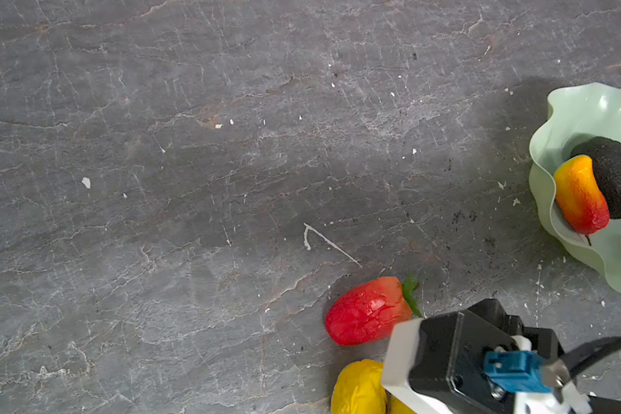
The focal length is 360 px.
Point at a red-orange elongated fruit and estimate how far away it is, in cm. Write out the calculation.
Position in the image: (580, 198)
Edge pixels: (567, 161), (592, 232)
Size in the image = √((592 - 567)² + (232 - 161)²) = 75 px
Real size ≈ 7.7 cm
Distance = focal length · real size / size in the image = 360 · 7.7 / 75 = 37.0 cm
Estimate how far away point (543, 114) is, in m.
0.457
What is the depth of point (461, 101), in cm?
43.3
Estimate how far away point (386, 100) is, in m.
0.410
